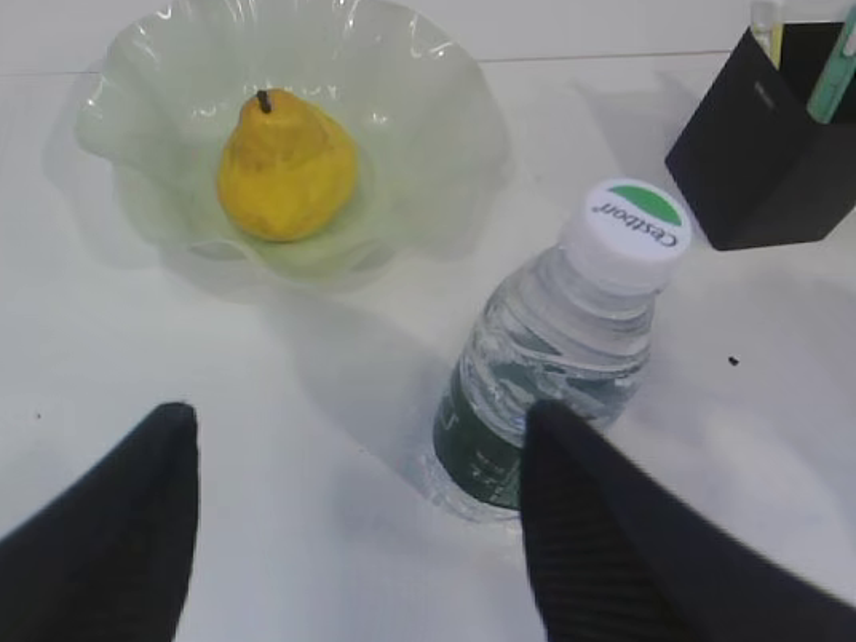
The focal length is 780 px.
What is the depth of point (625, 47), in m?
0.555
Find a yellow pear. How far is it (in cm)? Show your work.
Pixel: (286, 166)
Opposite edges: (225, 144), (350, 199)
Apparent span = sqrt((350 - 225)^2 + (199 - 144)^2) = 137 px
Actual span ≈ 6.9 cm
Distance from the camera = focal length * actual span / apparent span = 780 * 6.9 / 137 = 39.3 cm
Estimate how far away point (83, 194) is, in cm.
42.8
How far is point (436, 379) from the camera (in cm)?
38.2
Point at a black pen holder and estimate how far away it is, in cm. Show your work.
Pixel: (767, 147)
Opposite edges: (751, 35), (773, 243)
Apparent span = sqrt((773 - 751)^2 + (243 - 35)^2) = 209 px
Actual span ≈ 11.8 cm
Distance from the camera = focal length * actual span / apparent span = 780 * 11.8 / 209 = 44.0 cm
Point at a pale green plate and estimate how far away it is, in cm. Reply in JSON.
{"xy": [425, 83], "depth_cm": 45.5}
